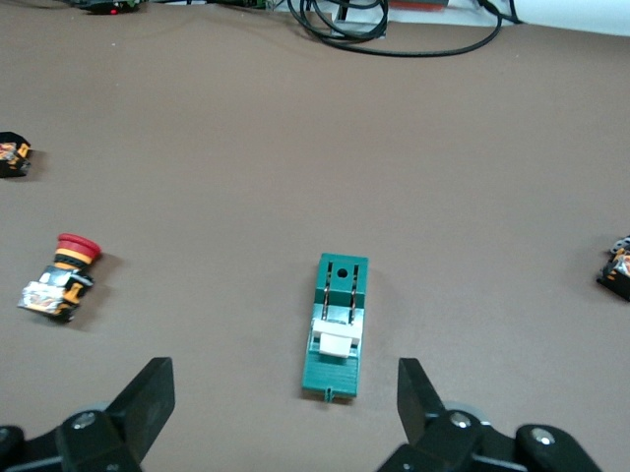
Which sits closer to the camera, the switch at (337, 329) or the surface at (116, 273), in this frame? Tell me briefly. The switch at (337, 329), I think.
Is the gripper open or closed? The gripper is open, as its two black fingers are spread well apart.
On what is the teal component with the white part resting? The teal component is resting on a flat, brownish-grey surface.
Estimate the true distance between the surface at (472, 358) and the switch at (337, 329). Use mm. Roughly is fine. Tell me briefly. Roughly 126 mm.
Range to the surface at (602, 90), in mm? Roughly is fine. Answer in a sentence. Its depth is about 472 mm.
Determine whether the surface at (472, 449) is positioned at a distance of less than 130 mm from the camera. Yes
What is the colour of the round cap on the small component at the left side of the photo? The round cap is red.
